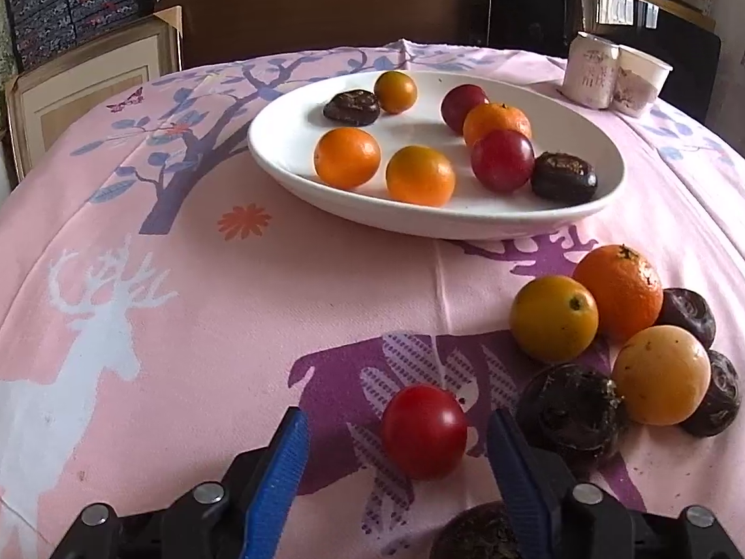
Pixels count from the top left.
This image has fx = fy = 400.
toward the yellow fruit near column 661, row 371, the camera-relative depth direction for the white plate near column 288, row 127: closer
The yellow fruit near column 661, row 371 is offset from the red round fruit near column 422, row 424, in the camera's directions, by 9 centimetres right, 1 centimetre up and 1 centimetre forward.
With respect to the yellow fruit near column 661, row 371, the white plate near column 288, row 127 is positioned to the left in the frame.
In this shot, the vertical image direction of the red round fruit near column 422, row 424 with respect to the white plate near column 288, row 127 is down.
